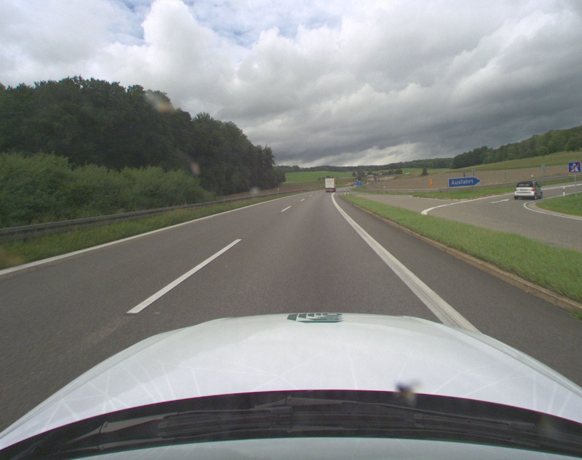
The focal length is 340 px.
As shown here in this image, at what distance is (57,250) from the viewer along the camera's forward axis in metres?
8.88

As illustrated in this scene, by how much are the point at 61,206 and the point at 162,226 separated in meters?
3.60

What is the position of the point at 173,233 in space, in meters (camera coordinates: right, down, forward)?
(-4.13, 0.08, 12.27)

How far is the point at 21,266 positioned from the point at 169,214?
327 inches

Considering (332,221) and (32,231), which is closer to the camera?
(32,231)

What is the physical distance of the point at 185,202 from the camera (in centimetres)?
1940

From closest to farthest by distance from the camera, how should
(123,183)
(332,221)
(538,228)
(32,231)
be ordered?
(32,231), (538,228), (332,221), (123,183)

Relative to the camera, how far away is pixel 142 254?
839 centimetres

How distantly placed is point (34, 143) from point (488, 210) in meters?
76.6

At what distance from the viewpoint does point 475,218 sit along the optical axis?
568 inches

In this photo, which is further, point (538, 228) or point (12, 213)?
point (538, 228)

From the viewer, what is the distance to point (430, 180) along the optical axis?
47.5 meters

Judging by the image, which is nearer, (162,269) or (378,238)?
(162,269)

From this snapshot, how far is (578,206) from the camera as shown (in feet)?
54.5

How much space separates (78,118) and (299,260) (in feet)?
250

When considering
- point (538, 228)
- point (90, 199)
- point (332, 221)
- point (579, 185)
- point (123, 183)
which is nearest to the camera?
point (538, 228)

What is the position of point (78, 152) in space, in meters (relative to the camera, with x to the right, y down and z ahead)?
(-42.75, -15.72, 68.88)

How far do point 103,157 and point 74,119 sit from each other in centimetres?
1590

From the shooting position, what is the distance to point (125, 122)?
78878 mm

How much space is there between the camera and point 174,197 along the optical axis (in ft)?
61.3

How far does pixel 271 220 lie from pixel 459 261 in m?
10.4

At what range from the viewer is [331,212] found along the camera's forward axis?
2061 cm

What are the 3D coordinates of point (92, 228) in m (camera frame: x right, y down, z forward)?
(-5.99, -0.10, 10.68)
